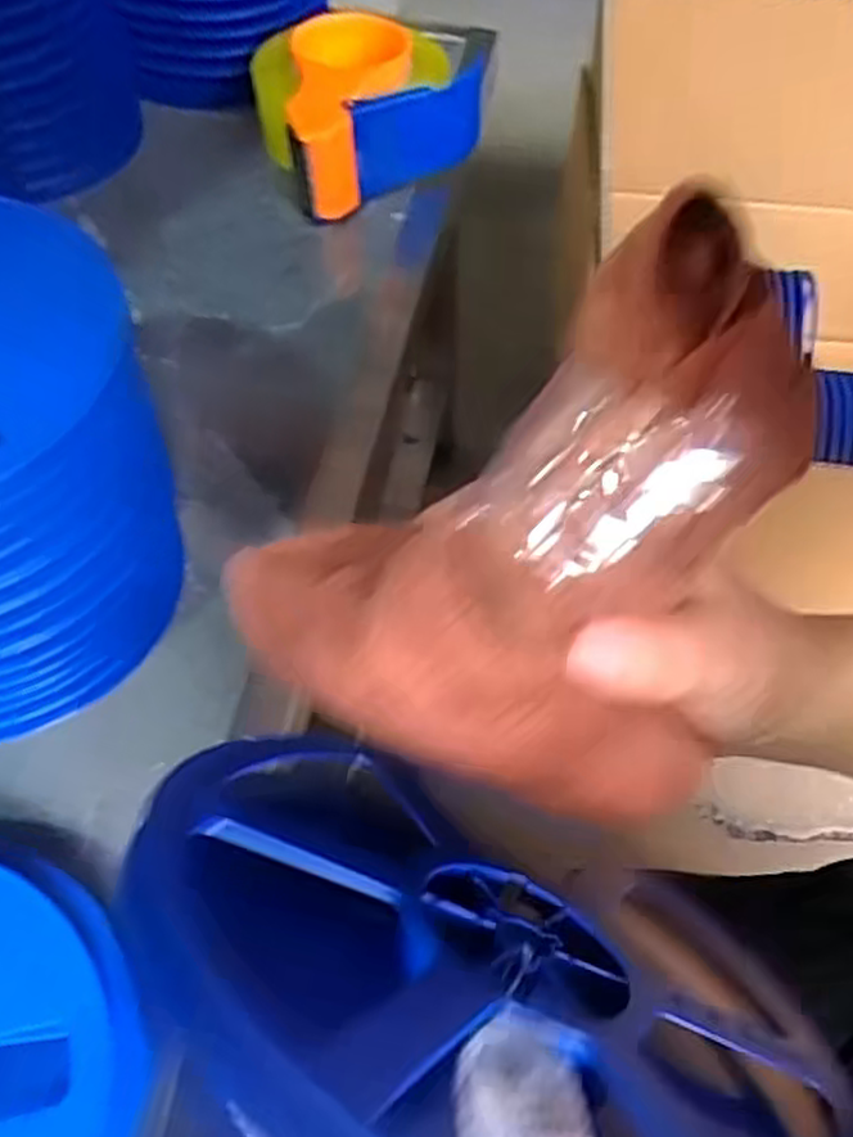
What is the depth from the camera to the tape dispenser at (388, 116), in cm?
63.5
